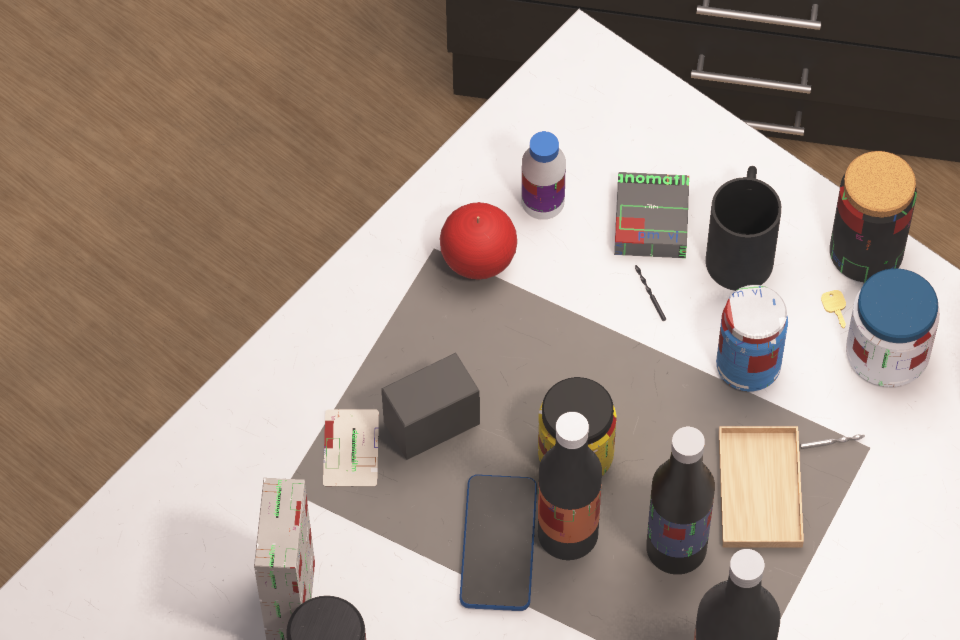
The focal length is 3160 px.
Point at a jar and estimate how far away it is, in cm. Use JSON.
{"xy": [752, 338], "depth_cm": 310.1}
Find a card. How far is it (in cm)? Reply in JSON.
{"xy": [350, 448], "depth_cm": 317.0}
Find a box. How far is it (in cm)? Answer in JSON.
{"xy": [652, 215], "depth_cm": 327.0}
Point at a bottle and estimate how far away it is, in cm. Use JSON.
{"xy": [543, 177], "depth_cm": 322.9}
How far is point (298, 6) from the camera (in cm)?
457.1
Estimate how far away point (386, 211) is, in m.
3.306
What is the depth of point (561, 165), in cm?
323.2
